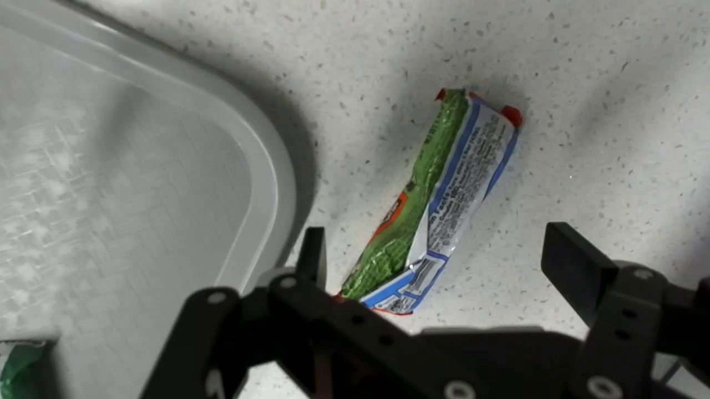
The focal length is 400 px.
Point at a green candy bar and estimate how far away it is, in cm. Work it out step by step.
Position in the image: (380, 265)
Edges: (364, 295), (465, 93)
Apparent span = √((465 − 364)² + (295 − 93)²) = 226 px
Real span ≈ 10.6 cm
Depth = focal length × real span / apparent span = 400 × 10.6 / 226 = 18.8 cm
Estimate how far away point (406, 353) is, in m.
0.078
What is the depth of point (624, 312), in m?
0.090
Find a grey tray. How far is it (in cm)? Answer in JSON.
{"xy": [148, 187], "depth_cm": 18.6}
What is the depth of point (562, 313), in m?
0.253
